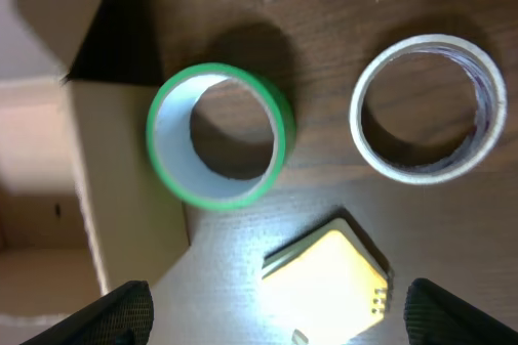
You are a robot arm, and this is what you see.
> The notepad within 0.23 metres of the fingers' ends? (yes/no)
yes
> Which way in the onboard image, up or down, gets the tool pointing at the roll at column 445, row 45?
up
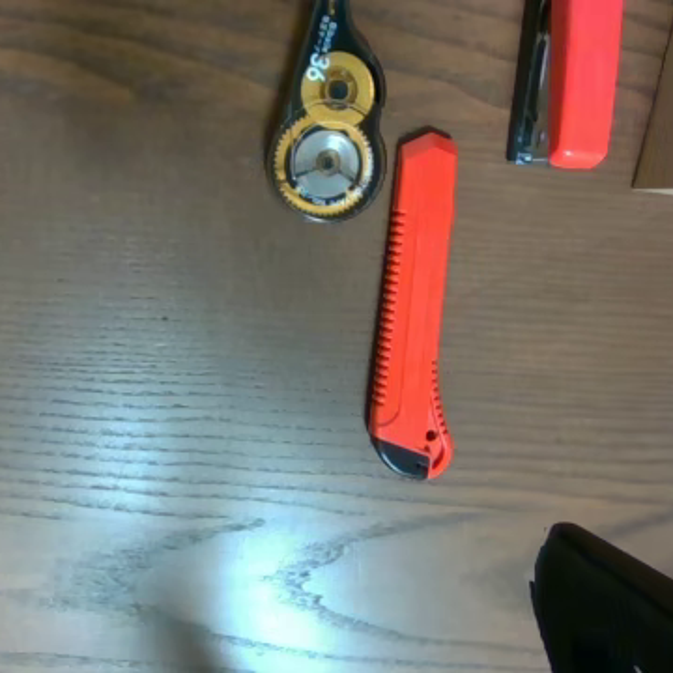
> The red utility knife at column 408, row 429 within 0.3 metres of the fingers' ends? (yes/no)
yes
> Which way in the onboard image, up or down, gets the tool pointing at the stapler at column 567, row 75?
up
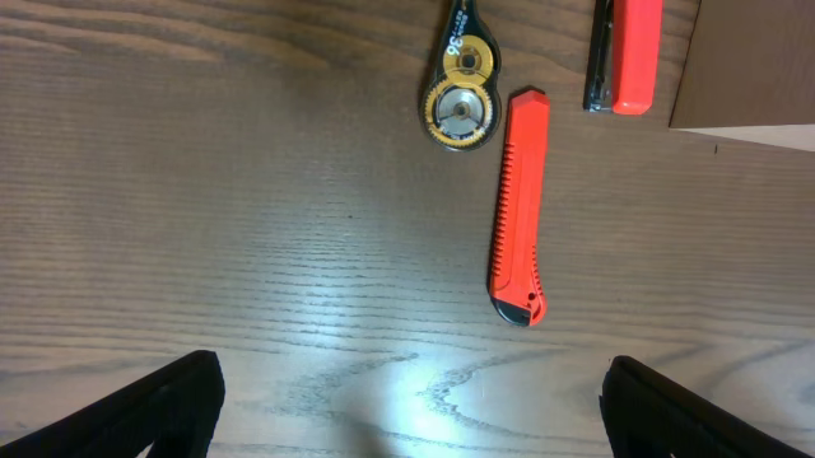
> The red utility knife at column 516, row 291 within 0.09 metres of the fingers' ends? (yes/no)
no
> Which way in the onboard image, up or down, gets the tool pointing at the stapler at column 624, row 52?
up
